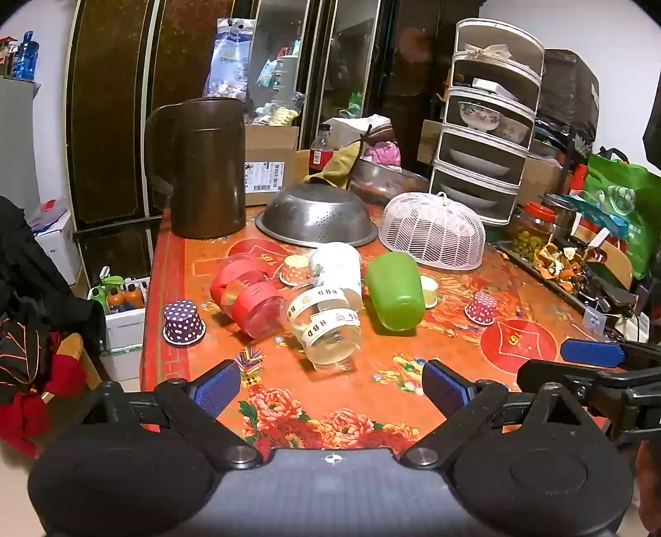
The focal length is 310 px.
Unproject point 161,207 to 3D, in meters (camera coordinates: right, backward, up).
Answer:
(-0.651, -1.029, 0.327)

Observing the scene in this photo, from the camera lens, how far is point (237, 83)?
848 millimetres

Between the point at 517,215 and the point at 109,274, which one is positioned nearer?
the point at 517,215

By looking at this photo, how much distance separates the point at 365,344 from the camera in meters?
0.350

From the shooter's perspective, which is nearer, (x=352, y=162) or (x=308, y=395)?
(x=308, y=395)

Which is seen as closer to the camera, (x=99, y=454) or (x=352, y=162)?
(x=99, y=454)

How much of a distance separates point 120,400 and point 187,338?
0.249 m

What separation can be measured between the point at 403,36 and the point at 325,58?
40.5cm

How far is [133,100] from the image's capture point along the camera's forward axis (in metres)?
0.745

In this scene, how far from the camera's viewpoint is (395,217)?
22.11 inches

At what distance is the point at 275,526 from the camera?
4.0cm

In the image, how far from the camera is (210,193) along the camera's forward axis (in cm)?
50.2

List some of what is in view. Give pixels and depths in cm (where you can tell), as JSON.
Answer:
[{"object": "white paper cup", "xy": [337, 267], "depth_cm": 36.5}, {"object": "jar", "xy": [533, 225], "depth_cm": 58.7}, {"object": "green plastic cup", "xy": [395, 291], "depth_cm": 34.7}, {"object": "white mesh food cover", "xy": [434, 229]}, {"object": "upturned steel colander", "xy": [316, 215], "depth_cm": 55.7}, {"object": "tiered dish rack", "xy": [486, 124], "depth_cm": 55.1}]

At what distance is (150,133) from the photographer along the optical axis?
39.8cm

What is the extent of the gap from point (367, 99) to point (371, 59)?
0.628 feet

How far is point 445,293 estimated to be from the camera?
46.9 cm

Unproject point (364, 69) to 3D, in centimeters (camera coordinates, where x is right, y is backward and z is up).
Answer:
(14.6, -106.6, 96.1)

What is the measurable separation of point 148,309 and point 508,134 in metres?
0.810
